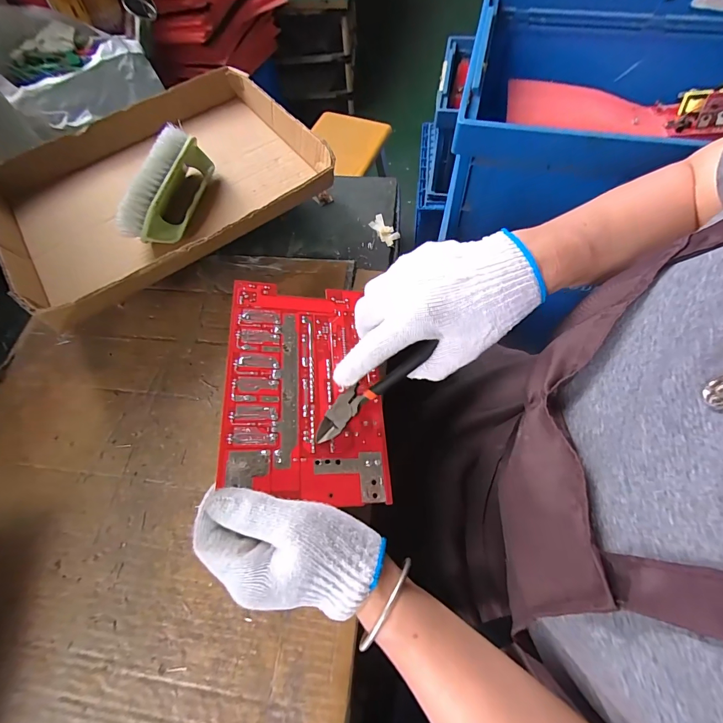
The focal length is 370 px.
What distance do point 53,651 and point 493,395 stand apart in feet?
1.577

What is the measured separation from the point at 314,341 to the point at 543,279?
0.619 feet

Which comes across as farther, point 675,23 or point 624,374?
point 675,23

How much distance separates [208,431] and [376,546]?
0.639ft

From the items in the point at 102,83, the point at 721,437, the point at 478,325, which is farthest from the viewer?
the point at 102,83

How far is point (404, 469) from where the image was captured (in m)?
0.454

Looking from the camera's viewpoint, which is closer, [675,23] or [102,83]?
[675,23]

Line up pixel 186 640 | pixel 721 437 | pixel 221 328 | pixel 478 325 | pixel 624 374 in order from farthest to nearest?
pixel 221 328 → pixel 186 640 → pixel 478 325 → pixel 624 374 → pixel 721 437

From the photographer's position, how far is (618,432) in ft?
0.598

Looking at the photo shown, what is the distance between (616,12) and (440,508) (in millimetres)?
787

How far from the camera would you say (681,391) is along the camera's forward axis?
0.527ft

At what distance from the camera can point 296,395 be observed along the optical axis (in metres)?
0.307

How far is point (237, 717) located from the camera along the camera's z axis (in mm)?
260

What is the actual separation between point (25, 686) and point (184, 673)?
117 millimetres

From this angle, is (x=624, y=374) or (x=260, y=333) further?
(x=260, y=333)

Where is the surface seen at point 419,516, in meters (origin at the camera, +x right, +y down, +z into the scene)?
(0.066, 0.176, 0.425)

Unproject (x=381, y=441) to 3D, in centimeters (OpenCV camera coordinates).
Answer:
(1.6, 6.5, 30.7)

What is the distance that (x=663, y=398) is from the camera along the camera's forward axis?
164 mm

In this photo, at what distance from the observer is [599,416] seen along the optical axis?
7.72 inches

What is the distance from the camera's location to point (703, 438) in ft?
0.493

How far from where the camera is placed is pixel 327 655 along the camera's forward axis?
0.273 meters

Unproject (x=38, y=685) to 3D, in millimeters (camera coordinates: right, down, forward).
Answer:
(-236, 237, 274)

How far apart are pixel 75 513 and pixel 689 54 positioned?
1035 millimetres
